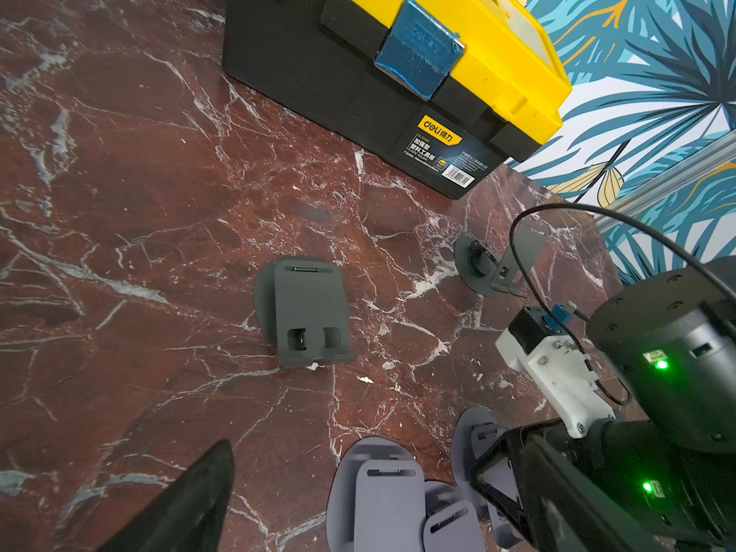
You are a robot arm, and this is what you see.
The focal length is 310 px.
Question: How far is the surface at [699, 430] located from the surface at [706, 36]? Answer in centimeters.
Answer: It comes to 62.2 centimeters.

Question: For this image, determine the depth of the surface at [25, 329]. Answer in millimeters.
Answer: Maybe 181 millimeters.

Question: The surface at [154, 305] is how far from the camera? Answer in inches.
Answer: Somewhere near 8.5 inches.

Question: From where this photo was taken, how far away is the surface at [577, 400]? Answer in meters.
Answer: Roughly 0.216 meters from the viewpoint.

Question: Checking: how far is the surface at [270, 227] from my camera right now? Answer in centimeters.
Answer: Its depth is about 28.5 centimeters.

